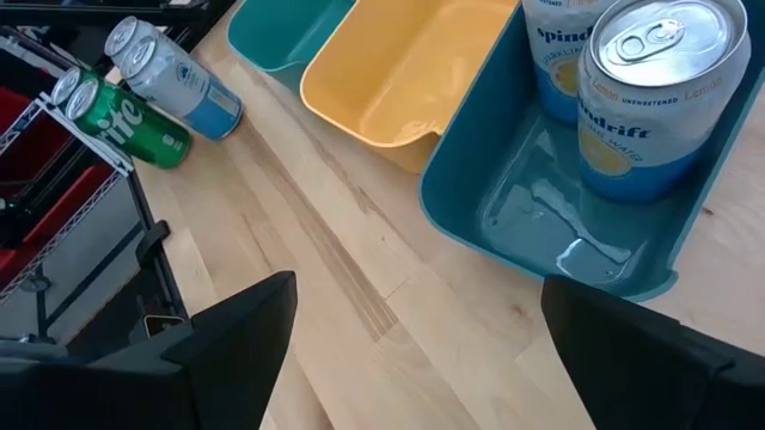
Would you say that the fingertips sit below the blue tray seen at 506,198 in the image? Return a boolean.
true
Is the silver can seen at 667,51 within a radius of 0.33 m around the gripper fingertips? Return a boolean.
true
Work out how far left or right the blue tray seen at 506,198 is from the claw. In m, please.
right 0.083 m
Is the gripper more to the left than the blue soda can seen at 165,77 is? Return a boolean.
false
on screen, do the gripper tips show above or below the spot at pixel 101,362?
above
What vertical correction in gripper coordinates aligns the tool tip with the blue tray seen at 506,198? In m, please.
down 0.034 m
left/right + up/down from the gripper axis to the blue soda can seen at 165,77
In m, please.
left 0.238 m, then up 0.053 m
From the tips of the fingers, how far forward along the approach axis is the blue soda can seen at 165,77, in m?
0.329 m
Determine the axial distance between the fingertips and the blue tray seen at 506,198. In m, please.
0.187 m
